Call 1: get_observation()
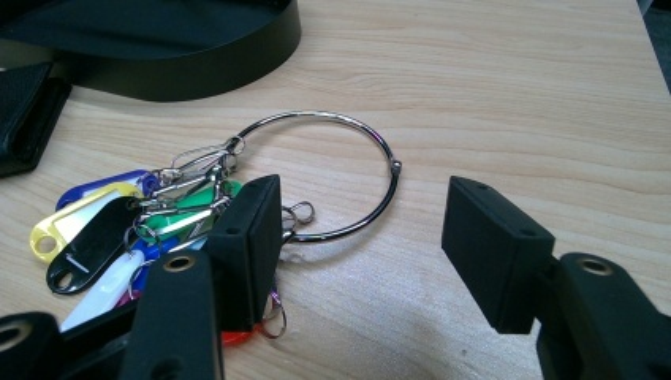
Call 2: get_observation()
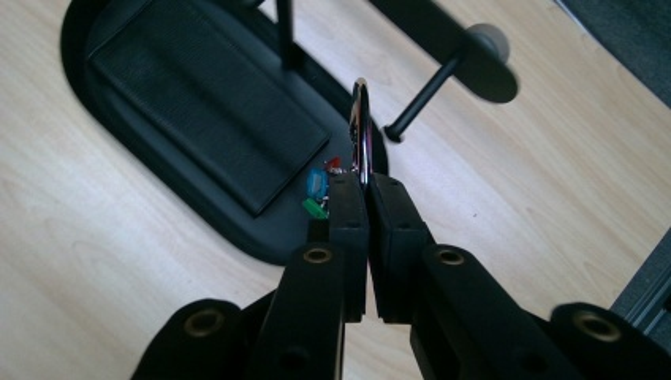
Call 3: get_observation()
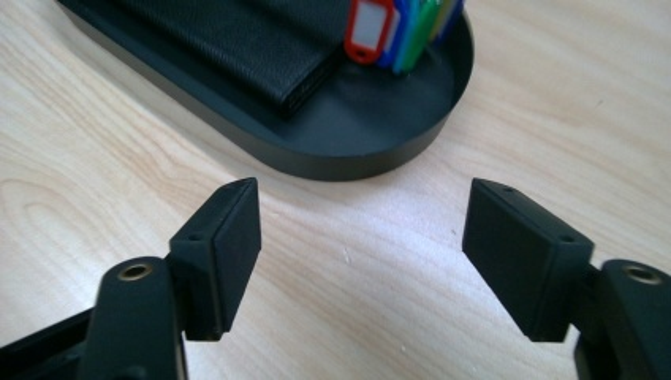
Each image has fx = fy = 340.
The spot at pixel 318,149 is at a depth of 7.5 inches.
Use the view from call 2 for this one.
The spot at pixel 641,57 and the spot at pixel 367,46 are 47.1 inches apart.
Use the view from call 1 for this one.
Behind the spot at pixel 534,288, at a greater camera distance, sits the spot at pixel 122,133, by 5.0 inches.
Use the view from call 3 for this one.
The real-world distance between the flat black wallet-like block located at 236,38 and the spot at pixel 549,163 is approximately 7.6 inches.
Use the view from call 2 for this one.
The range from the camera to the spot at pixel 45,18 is 11.3 inches.
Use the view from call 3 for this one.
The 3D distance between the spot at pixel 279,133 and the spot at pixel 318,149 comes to 1.0 inches.
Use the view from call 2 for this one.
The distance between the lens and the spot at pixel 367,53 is 12.2 inches.
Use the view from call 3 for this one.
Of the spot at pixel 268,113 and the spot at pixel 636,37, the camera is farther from the spot at pixel 636,37.
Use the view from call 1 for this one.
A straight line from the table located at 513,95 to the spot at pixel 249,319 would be 7.6 inches long.
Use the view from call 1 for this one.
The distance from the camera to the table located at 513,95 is 7.8 inches.
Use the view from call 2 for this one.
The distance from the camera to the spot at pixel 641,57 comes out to 41.0 inches.
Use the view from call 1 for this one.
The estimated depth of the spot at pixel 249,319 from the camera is 3.0 inches.
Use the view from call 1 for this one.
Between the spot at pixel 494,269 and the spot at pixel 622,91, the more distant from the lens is the spot at pixel 622,91.
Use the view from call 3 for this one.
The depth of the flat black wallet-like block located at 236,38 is 7.7 inches.
